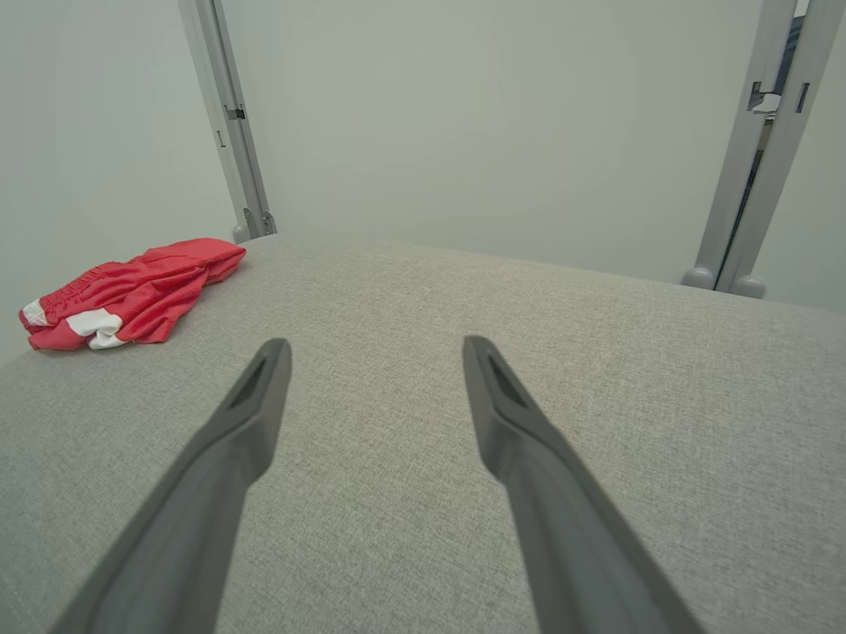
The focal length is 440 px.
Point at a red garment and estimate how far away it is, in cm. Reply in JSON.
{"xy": [124, 302], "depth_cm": 43.6}
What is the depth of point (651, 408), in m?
0.26
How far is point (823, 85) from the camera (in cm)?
49.8
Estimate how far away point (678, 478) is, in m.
0.22
